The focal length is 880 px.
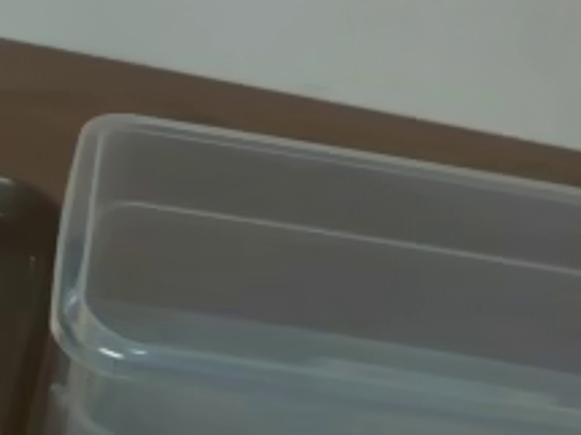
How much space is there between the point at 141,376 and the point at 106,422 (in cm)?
2.4

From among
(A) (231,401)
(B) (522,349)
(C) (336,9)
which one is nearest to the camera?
(A) (231,401)

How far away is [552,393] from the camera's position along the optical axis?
1.322 feet

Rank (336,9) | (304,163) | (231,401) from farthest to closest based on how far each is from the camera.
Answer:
(336,9), (304,163), (231,401)

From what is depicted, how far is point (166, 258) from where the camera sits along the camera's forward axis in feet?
1.153

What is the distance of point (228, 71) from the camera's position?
601 mm

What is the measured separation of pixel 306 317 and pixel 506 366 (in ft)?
0.305

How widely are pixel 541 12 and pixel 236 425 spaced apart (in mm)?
443

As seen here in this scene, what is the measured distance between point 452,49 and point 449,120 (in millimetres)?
52

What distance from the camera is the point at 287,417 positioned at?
0.229 meters

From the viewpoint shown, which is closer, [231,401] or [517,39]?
[231,401]

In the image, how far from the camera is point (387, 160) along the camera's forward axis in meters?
0.333

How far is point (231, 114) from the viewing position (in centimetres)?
56.5

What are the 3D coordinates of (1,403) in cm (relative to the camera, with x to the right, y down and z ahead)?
(-10.5, 6.8, 30.9)

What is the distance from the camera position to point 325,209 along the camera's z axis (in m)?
0.340

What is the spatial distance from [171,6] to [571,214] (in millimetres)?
318

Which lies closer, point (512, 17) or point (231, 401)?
point (231, 401)

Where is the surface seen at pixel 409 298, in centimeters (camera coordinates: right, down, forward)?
(4.8, 3.3, 38.0)

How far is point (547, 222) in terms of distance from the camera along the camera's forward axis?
35.6 cm

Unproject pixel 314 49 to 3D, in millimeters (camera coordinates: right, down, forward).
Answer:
(14, -113, 597)

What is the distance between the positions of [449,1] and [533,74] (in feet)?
0.262

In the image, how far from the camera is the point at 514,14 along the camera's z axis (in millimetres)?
593
